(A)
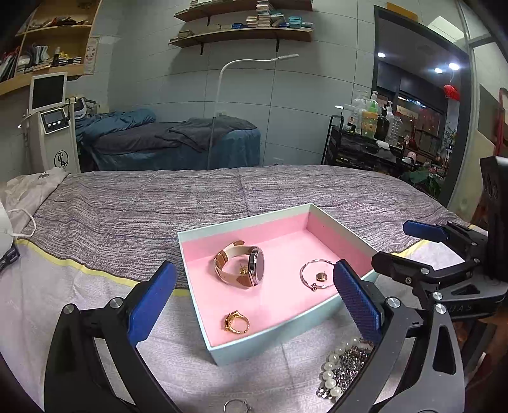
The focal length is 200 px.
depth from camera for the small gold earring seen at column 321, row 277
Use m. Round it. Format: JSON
{"answer_m": 0.2}
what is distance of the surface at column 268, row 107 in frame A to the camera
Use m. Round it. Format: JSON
{"answer_m": 1.4}
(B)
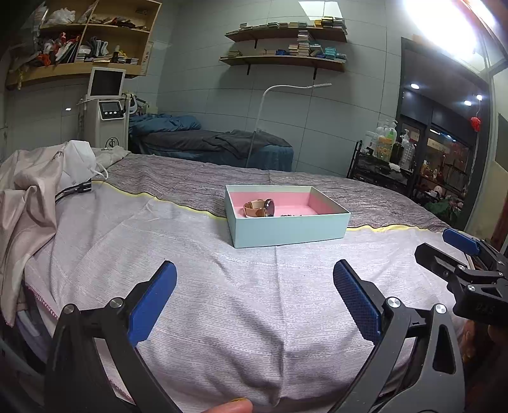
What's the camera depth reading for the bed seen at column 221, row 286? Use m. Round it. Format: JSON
{"answer_m": 0.2}
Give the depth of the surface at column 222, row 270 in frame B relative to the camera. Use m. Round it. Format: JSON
{"answer_m": 0.2}
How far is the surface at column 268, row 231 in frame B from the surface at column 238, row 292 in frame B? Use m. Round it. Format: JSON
{"answer_m": 0.1}
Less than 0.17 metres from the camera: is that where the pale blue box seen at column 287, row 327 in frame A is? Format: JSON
{"answer": true}
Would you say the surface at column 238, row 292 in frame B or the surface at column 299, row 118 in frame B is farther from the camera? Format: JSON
{"answer": "surface at column 299, row 118 in frame B"}
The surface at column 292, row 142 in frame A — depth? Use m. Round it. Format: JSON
{"answer_m": 1.4}
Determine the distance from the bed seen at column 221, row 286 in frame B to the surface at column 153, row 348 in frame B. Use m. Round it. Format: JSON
{"answer_m": 0.1}
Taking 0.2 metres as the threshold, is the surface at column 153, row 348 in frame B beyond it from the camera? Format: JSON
{"answer": false}
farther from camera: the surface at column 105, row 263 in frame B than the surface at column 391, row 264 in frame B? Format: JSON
{"answer": false}
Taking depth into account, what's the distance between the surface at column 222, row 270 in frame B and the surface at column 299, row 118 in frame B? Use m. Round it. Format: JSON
{"answer_m": 1.6}
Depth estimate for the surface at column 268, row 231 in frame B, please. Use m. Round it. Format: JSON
{"answer_m": 0.3}
